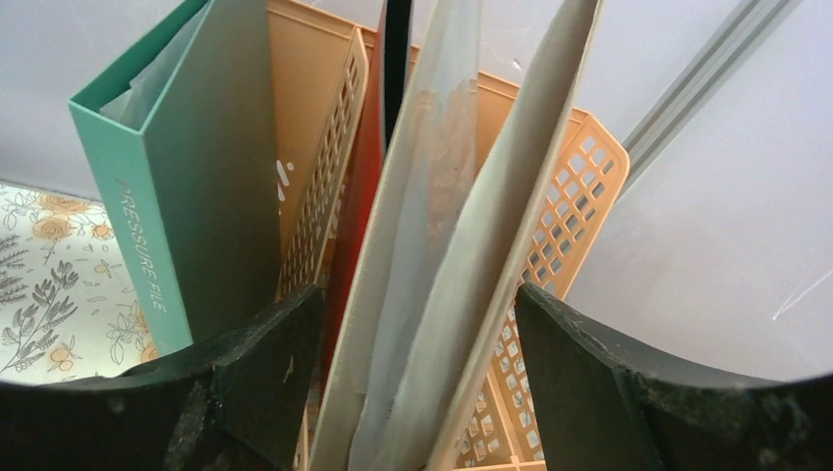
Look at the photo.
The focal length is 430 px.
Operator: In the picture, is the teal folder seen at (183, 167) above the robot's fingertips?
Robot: yes
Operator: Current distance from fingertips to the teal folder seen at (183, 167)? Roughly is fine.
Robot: approximately 0.08 metres
